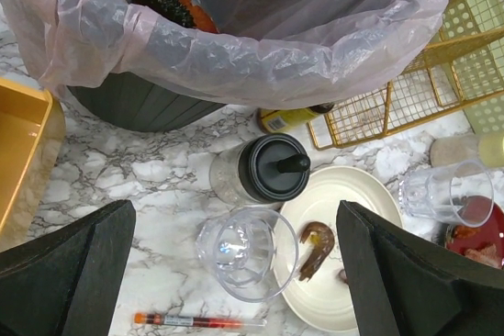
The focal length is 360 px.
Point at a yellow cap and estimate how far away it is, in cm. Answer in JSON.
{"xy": [501, 150], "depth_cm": 45.6}
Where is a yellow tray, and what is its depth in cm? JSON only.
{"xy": [10, 128], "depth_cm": 24.6}
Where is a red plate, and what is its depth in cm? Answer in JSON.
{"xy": [463, 238], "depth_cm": 53.3}
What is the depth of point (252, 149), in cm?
31.1
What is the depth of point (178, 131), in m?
0.397
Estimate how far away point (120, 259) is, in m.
0.132
